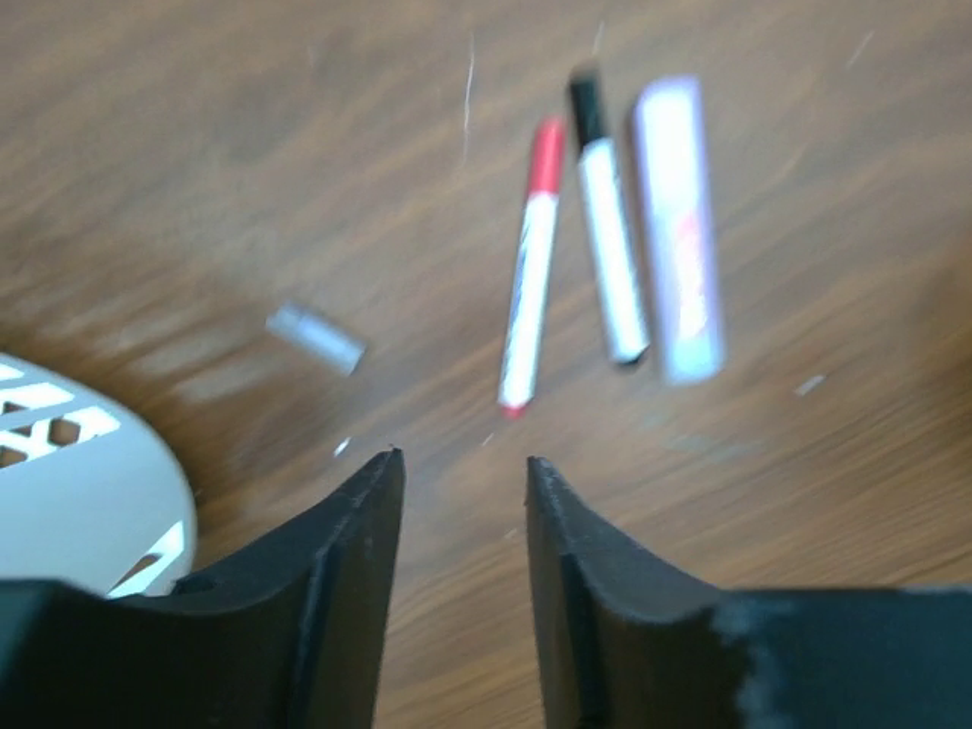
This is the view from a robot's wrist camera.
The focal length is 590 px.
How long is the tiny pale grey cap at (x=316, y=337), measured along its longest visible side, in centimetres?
Probably 4.2 cm.
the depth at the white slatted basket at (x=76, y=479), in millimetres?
Roughly 202 mm from the viewpoint.
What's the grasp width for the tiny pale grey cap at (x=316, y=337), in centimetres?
Close to 1.7 cm.
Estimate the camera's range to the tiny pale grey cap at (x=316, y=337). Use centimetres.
That's 26.0 cm.
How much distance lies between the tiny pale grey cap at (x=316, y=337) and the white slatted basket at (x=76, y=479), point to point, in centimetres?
roughly 10.2 cm
